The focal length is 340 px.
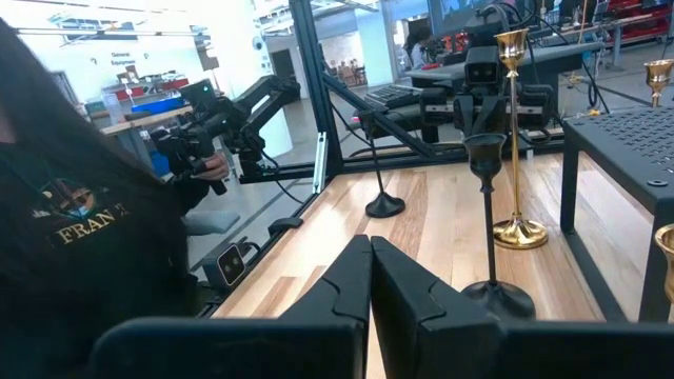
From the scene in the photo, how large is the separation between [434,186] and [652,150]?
0.37 meters

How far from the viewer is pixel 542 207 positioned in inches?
18.56

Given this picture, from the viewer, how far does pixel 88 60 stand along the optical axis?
3.22 metres

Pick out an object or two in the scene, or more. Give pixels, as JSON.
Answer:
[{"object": "dark shirt", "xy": [85, 220]}, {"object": "black holder", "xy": [490, 211]}]

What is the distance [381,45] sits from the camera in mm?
3887

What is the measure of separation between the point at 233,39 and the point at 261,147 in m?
3.39

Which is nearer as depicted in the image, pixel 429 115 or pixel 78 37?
pixel 429 115

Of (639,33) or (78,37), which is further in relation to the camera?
(639,33)

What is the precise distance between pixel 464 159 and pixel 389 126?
168 mm

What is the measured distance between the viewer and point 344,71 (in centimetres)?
406.7

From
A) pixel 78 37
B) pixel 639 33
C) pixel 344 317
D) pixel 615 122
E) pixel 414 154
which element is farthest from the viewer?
pixel 639 33

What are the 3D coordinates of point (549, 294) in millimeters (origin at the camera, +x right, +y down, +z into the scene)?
(201, 99, 323)

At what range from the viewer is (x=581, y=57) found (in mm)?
962

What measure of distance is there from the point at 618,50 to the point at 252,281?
4738 mm

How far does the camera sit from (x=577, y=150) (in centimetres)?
37.4

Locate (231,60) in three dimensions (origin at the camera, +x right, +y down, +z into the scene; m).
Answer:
(-1.177, -1.438, 3.794)

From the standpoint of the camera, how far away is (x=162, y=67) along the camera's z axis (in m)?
3.67

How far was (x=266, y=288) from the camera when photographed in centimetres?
42.9
